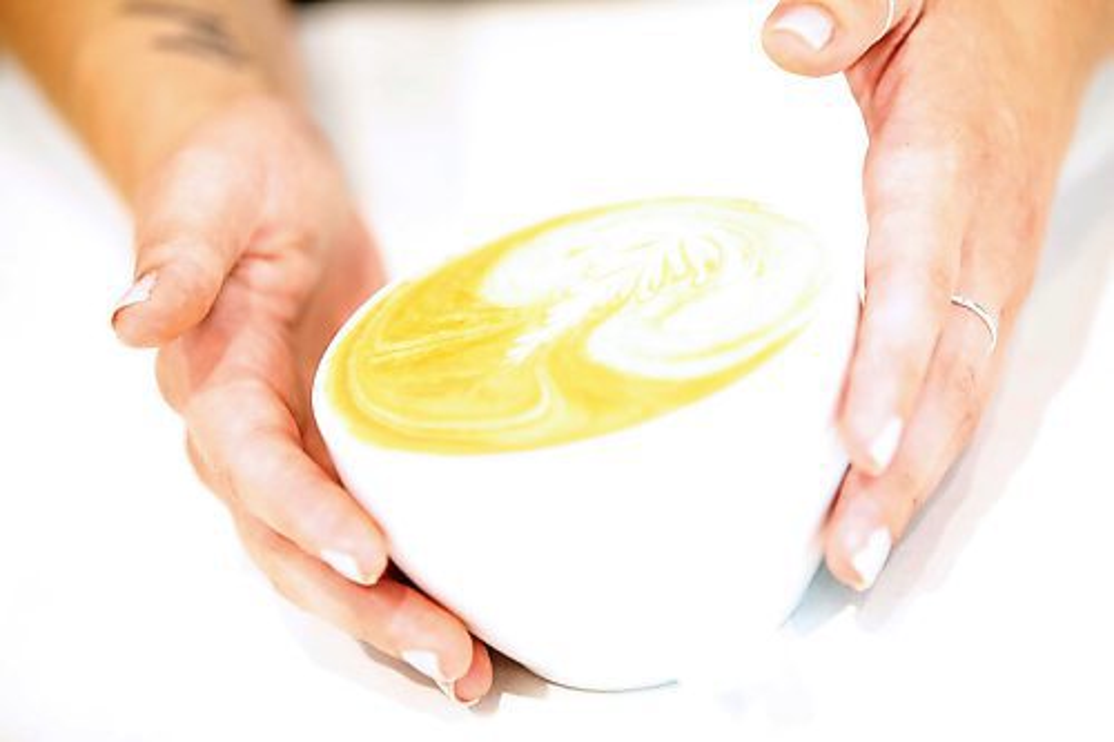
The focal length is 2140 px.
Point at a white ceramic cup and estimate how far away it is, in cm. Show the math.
Location: (631, 518)
Endpoints: (404, 571), (845, 460)
Size in pixels = √((845 - 404)² + (571 - 460)²) = 455 px
Physical size ≈ 9.3 cm
Distance = focal length · physical size / size in pixels = 2140 · 9.3 / 455 = 43.7 cm
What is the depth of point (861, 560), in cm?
44.7
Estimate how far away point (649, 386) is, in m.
0.439
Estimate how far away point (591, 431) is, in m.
0.430
